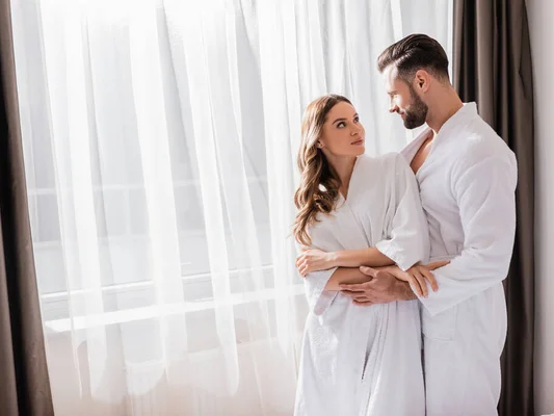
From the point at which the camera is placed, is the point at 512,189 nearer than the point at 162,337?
Yes

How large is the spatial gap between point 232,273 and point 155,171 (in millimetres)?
487

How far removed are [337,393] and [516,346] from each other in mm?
1324

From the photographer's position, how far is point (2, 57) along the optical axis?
1841 millimetres

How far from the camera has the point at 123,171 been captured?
2105mm

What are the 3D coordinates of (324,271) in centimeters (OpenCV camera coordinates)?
(14, 18, 171)

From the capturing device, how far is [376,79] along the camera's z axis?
8.09 ft

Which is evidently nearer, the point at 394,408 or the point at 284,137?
the point at 394,408

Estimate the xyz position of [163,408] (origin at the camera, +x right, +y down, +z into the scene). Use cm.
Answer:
(-41, 72, 216)

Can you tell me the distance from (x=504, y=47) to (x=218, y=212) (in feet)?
4.70

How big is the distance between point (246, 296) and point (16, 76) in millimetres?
1102

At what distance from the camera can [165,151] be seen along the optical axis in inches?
83.9

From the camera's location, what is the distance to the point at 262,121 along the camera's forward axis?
2290 millimetres

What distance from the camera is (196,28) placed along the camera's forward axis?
2.16 m

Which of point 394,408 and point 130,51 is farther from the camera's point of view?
point 130,51

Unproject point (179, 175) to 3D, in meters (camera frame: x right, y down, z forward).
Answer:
(-0.36, -0.12, 2.17)

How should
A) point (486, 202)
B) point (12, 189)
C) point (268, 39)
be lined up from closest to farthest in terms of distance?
point (486, 202) → point (12, 189) → point (268, 39)

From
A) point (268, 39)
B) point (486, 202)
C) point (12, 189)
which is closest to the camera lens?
point (486, 202)

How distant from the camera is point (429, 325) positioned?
1684 mm

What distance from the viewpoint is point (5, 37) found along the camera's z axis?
1.84 meters

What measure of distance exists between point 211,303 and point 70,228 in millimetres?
580

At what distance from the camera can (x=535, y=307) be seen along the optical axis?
8.74 ft

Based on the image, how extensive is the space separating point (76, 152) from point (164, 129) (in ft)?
1.02
